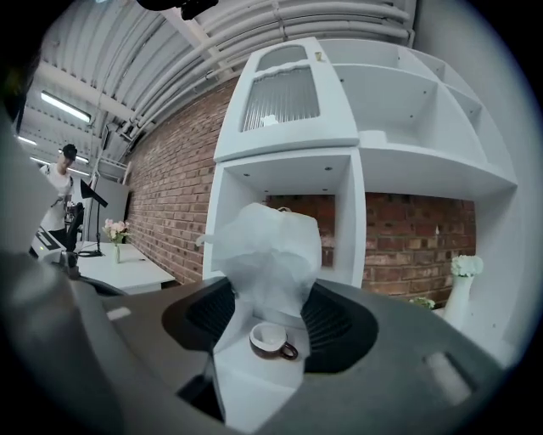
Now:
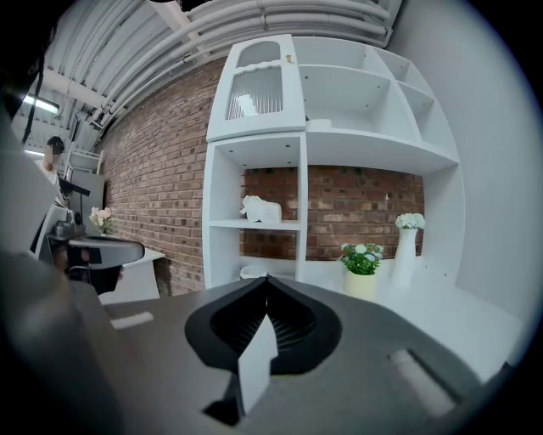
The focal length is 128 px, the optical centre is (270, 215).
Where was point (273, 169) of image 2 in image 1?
[302, 196]
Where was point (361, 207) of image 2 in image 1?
[409, 246]
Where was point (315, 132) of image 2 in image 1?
[369, 149]
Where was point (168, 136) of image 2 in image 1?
[188, 153]
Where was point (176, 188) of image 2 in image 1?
[192, 209]
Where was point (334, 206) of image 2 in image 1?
[378, 245]
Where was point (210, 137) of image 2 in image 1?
[219, 155]
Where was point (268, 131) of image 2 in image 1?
[300, 146]
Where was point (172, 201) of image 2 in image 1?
[187, 223]
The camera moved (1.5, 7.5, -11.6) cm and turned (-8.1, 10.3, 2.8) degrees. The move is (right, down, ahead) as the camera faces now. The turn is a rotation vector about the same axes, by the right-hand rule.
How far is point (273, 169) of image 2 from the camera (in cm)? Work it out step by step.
In image 1: (302, 196)
Lens distortion: small
With the camera's turn undone = (302, 196) rotated by (8.1, -10.3, -2.8) degrees = (278, 177)
Parallax in y = 177 - 169 = 8 px, too small to triangulate
Depth by eye: about 61.8 cm
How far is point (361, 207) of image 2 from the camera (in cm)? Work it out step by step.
In image 1: (409, 246)
Lens distortion: too large to triangulate
Depth by eye: about 55.2 cm
